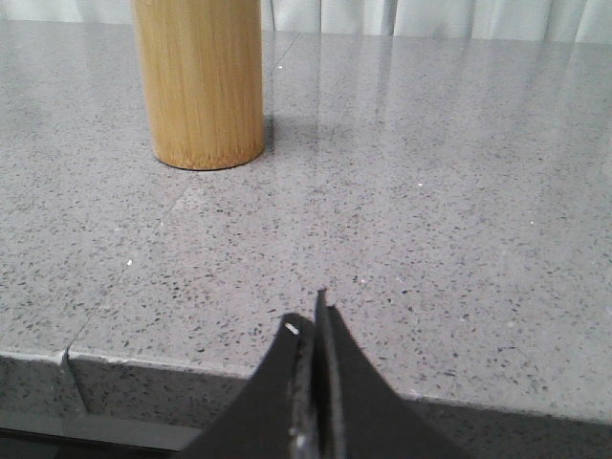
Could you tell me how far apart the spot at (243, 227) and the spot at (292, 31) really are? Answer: Somewhere around 54.3 cm.
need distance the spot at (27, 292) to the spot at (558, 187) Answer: 30.8 cm
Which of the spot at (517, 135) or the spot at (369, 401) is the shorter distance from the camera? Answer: Looks like the spot at (369, 401).
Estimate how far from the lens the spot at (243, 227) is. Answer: That's 26.4 cm.
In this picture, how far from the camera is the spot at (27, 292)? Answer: Its depth is about 21.7 cm.
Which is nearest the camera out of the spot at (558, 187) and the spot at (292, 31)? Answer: The spot at (558, 187), I think.
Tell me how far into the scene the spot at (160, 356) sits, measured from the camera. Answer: 18.5 cm.
